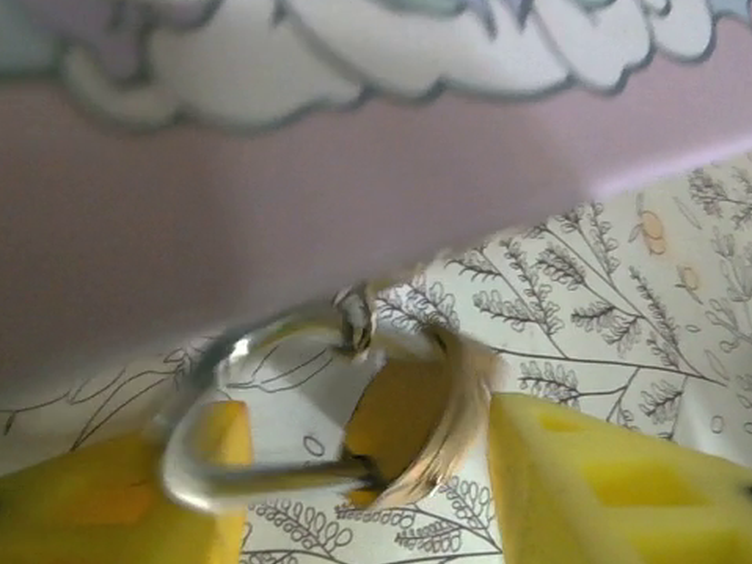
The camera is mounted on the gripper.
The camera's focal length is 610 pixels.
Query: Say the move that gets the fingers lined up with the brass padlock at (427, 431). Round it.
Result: Right 1 centimeter; down 1 centimeter.
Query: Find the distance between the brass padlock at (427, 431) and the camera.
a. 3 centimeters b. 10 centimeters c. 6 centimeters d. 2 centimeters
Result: b.
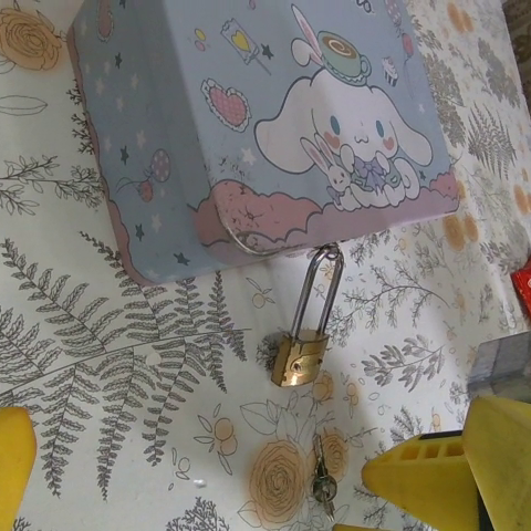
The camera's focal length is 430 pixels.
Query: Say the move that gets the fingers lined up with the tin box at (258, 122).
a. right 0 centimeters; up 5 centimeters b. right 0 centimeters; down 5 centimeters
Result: a.
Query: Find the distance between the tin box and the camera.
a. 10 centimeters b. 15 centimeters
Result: b.
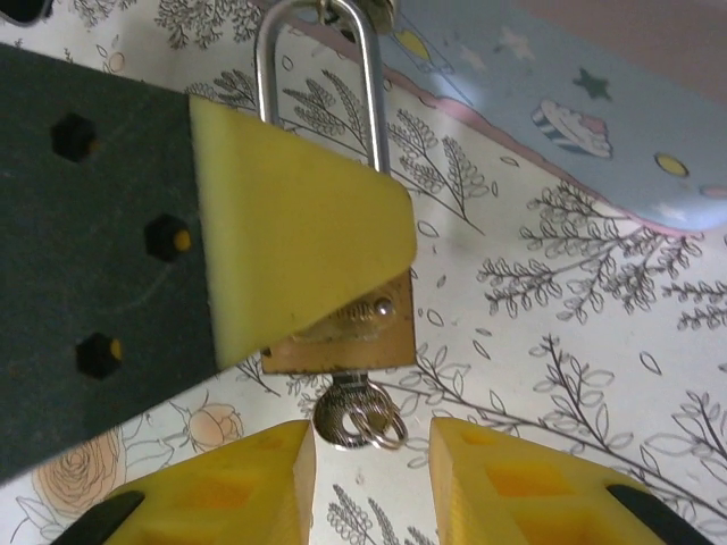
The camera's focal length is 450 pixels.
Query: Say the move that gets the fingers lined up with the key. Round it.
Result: Left 0 centimeters; up 1 centimeter.
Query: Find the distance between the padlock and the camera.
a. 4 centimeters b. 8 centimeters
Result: b.
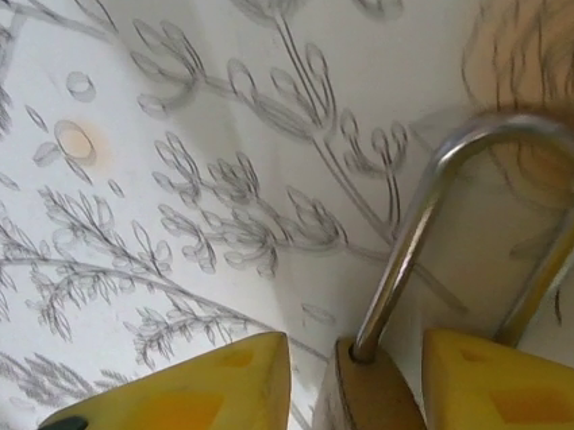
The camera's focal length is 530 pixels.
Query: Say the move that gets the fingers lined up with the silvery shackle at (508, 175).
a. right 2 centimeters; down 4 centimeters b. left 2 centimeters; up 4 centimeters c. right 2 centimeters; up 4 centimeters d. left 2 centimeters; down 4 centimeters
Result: c.
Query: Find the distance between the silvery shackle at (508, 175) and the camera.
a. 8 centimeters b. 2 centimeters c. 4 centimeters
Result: a.
